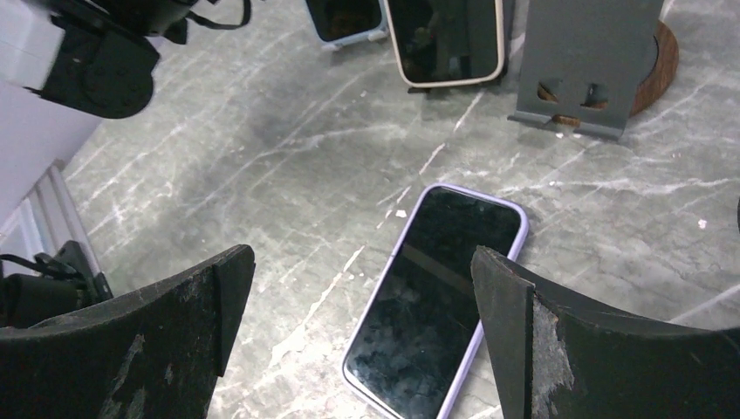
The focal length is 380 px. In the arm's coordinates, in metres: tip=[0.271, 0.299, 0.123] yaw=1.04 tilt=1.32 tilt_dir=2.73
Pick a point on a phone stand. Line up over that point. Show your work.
Phone stand: at (599, 60)
Going straight down, the gripper lands at: (440, 301)
Error right in the picture ≈ 0.113 m
Error up in the picture ≈ 0.123 m
Picture right, in the arm's axes = (cos(yaw), sin(yaw)) = (cos(1.04), sin(1.04)) = (0.506, 0.862)
Picture up, in the arm's axes = (-sin(yaw), cos(yaw)) = (-0.862, 0.506)
Move = error right × picture right + error up × picture up = 0.113 × (0.506, 0.862) + 0.123 × (-0.862, 0.506) = (-0.049, 0.160) m
Goal = tip + move = (0.271, 0.299) + (-0.049, 0.160) = (0.222, 0.459) m
Distance to move = √((-0.049)² + 0.160²) = 0.167 m
Lined up to begin with (within 0.02 m)? 0.167 ≥ 0.02, so no
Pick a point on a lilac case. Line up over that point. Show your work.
Lilac case: at (373, 401)
Going straight down, the gripper lands at: (440, 301)
Error right in the picture ≈ -0.051 m
Error up in the picture ≈ -0.059 m
Picture right, in the arm's axes = (cos(yaw), sin(yaw)) = (cos(1.04), sin(1.04)) = (0.506, 0.862)
Picture up, in the arm's axes = (-sin(yaw), cos(yaw)) = (-0.862, 0.506)
Move = error right × picture right + error up × picture up = -0.051 × (0.506, 0.862) + (-0.059) × (-0.862, 0.506) = (0.025, -0.074) m
Goal = tip + move = (0.271, 0.299) + (0.025, -0.074) = (0.296, 0.225) m
Distance to move = √(0.025² + (-0.074)²) = 0.078 m
Lined up to begin with (within 0.02 m)? 0.078 ≥ 0.02, so no
